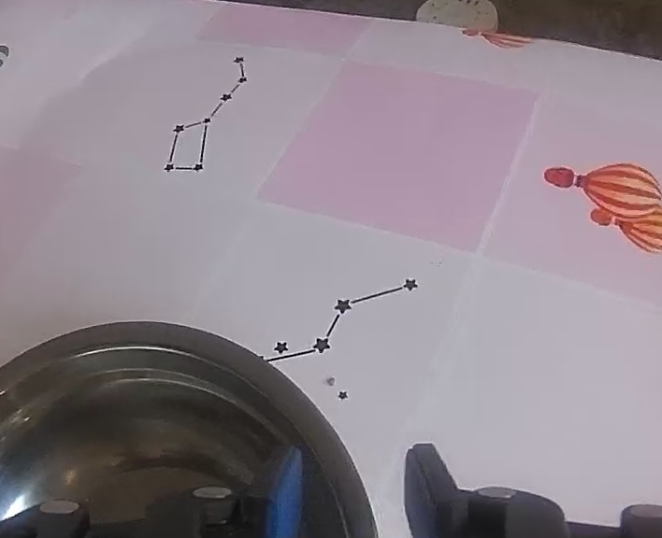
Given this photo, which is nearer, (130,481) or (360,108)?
(130,481)

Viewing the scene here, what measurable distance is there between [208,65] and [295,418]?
0.813ft

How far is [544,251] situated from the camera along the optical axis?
25.3 cm

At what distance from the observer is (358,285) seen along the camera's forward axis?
0.263m

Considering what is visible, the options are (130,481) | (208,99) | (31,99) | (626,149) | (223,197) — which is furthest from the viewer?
(31,99)

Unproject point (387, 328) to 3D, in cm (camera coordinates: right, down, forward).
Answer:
(2.0, 2.1, 25.0)

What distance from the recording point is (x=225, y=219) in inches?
11.62

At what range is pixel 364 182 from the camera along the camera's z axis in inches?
11.43

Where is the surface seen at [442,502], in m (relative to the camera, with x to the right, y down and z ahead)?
(0.016, 0.034, 0.098)

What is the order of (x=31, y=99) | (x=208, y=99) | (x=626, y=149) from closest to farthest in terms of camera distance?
(x=626, y=149) < (x=208, y=99) < (x=31, y=99)

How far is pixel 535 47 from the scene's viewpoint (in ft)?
1.043

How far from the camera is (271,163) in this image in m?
0.308

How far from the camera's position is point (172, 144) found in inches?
12.99

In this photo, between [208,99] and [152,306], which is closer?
[152,306]

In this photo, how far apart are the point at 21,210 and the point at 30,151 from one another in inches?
1.64

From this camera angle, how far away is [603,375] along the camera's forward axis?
221mm

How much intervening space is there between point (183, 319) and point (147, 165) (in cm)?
9.3

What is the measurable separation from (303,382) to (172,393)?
69 mm

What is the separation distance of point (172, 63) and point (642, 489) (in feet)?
1.024

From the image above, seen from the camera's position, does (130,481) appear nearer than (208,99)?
Yes

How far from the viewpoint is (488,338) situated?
239 millimetres

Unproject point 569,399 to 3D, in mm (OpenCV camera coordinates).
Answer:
(79, 43, 220)

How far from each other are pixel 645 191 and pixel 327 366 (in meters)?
0.142
